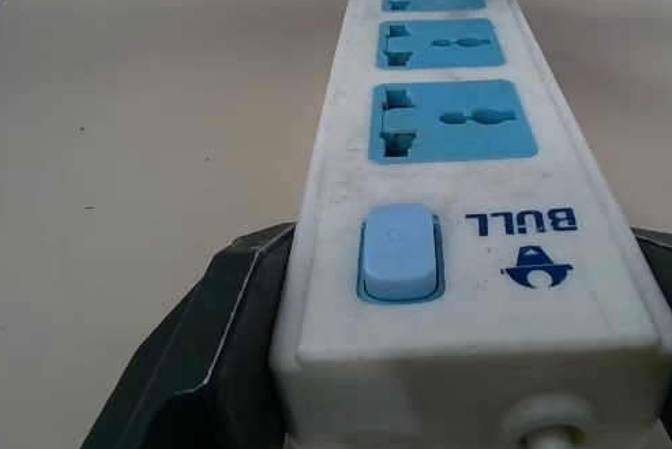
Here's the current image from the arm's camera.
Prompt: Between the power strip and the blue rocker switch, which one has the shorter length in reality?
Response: The blue rocker switch.

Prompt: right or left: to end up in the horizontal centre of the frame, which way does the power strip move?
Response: Left.

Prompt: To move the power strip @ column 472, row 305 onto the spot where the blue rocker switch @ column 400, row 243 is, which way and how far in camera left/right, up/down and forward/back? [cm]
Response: Left: 1.0 centimetres, up: 0.8 centimetres, forward: 0.5 centimetres.

